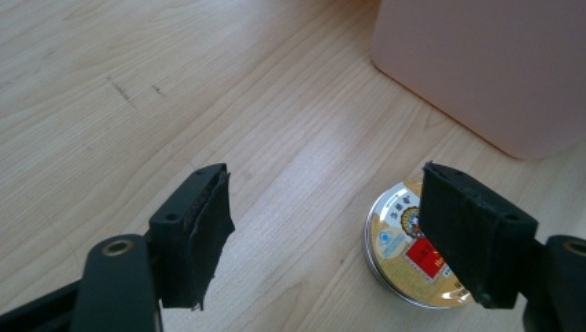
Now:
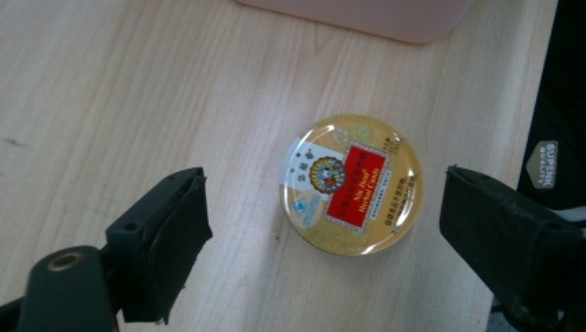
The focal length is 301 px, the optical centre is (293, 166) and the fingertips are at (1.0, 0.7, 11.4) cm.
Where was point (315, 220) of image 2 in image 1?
[394, 255]
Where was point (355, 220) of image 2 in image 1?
[429, 270]
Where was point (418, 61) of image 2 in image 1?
[507, 170]
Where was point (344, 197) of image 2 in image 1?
[426, 246]
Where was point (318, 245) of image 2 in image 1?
[390, 277]
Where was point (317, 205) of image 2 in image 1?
[400, 243]
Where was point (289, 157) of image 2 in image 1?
[389, 194]
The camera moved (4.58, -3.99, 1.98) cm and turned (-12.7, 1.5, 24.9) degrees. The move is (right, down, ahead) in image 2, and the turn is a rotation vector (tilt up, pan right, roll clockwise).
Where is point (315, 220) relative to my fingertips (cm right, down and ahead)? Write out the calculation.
Match in image 1: (394, 255)
Lens distortion: small
With the camera's turn undone = (394, 255) rotated by (12.7, -1.5, -24.9) degrees = (396, 141)
Disparity in x = 396 - 315 = 81 px
Pixels from centre = 396 - 293 = 103 px
Depth = (focal length * move right - pixels from centre * move ahead) / disparity = (301 * 4.58 - 103 * 1.98) / 81 = (1378.58 - 203.94) / 81 = 1174.64 / 81 = 14.5 cm
Right of the camera = (x - centre x) * depth / focal length = (315 - 293) * 14.5 / 301 = 1.1 cm
Down from the camera = (y - centre y) * depth / focal length = (220 - 166) * 14.5 / 301 = 2.6 cm
From the fingertips = (right, down, depth) - fingertips = (1.1, 2.6, 14.5) - (1.0, 0.7, 11.4) = (0.1, 1.9, 3.1) cm
Would the fingertips close on that exact spot? no
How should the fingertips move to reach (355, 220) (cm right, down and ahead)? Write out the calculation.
Match in image 1: (429, 270)
Lens distortion: small
With the camera's turn undone = (429, 270) rotated by (12.7, -1.5, -24.9) degrees = (432, 139)
Disparity in y = 139 - 220 = -81 px
Pixels from centre = 139 - 166 = -27 px
Depth = (focal length * move down - pixels from centre * move ahead) / disparity = (301 * (-3.99) - (-27) * 1.98) / (-81) = (-1200.99 - (-53.46)) / (-81) = -1147.53 / (-81) = 14.2 cm
Right of the camera = (x - centre x) * depth / focal length = (355 - 293) * 14.2 / 301 = 2.9 cm
Down from the camera = (y - centre y) * depth / focal length = (220 - 166) * 14.2 / 301 = 2.5 cm
From the fingertips = (right, down, depth) - fingertips = (2.9, 2.5, 14.2) - (1.0, 0.7, 11.4) = (1.9, 1.8, 2.8) cm
Would the fingertips close on that exact spot? no
